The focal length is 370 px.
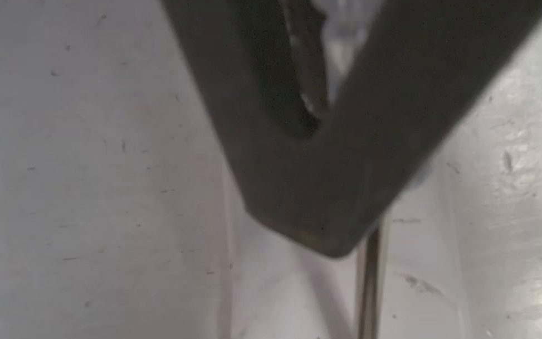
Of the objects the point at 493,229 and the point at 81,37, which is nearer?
the point at 493,229

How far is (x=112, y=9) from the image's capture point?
13.5 centimetres

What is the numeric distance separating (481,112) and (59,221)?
12.4 cm

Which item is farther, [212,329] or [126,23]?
[126,23]

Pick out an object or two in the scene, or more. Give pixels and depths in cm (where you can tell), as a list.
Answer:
- scuffed white tabletop (9, 226): 12.4 cm
- white slim plastic remote control (286, 306)

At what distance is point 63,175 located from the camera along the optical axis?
0.409ft

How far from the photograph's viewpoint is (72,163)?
0.125 m

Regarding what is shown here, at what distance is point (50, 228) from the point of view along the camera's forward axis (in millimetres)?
121

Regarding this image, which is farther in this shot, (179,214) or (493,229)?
(179,214)

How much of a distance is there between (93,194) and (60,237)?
0.015m

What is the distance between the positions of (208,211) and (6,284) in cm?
6.0

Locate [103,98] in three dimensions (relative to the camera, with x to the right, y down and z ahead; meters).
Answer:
(-0.046, -0.017, 0.128)

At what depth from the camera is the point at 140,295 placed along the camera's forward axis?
0.110m

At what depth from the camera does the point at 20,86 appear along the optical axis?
135mm

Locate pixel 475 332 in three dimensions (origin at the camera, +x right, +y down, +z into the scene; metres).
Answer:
(0.053, 0.039, 0.085)

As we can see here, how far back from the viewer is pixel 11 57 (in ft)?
0.454

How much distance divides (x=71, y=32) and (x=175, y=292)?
0.264ft

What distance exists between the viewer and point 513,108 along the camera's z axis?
9.8 cm
